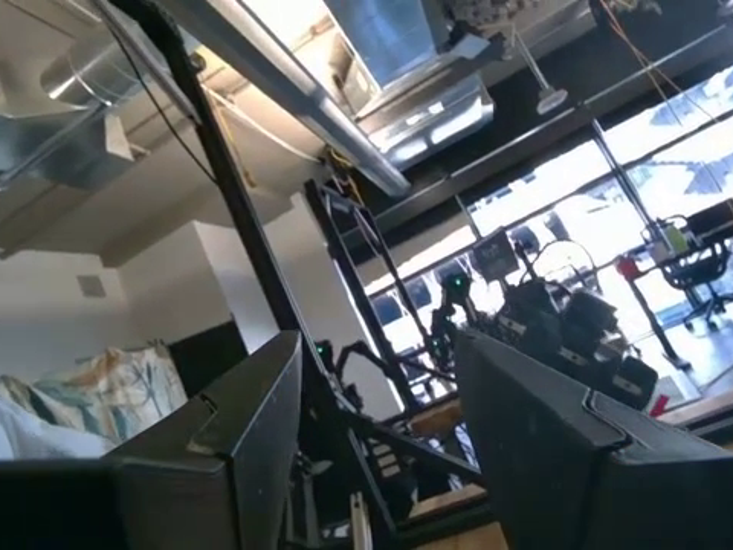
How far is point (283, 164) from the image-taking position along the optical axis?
3.769m

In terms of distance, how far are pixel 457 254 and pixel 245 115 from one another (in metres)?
2.055

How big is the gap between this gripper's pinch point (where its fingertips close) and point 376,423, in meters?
0.735

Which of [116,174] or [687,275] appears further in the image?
[687,275]

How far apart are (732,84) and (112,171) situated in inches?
172.45

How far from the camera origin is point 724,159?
3.814 m

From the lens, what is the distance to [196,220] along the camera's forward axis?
150.32 inches

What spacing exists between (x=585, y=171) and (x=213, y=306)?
3107 mm

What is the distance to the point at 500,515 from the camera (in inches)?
3.45

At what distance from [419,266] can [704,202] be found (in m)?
2.183

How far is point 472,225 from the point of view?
4244 mm

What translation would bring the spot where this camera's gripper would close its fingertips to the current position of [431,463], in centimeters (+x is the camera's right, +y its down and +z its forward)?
(9.5, 27.5, 67.3)

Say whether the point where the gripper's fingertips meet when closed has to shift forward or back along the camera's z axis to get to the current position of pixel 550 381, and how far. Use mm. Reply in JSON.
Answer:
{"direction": "back", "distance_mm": 29}

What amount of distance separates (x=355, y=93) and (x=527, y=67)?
1649 mm

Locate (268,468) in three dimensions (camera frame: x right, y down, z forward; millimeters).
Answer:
(-16, 30, 78)

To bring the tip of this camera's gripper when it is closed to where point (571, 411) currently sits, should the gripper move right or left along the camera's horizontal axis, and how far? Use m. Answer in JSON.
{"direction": "right", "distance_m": 0.023}

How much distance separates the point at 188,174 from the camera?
135.37 inches

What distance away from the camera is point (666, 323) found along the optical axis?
12.484ft

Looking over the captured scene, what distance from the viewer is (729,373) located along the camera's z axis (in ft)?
10.542

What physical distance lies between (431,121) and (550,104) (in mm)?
1000

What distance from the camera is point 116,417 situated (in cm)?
265.1

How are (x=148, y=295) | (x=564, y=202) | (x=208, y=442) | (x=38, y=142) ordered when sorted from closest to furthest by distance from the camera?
1. (x=208, y=442)
2. (x=38, y=142)
3. (x=148, y=295)
4. (x=564, y=202)

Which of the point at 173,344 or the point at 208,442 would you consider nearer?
the point at 208,442

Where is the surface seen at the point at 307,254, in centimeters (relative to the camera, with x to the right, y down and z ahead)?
(-46.3, -16.1, 387.3)

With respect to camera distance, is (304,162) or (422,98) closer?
(422,98)

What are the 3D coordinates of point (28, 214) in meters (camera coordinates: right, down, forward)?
(-2.123, -0.379, 2.997)

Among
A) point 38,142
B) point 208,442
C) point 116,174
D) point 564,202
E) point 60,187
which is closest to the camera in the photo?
point 208,442
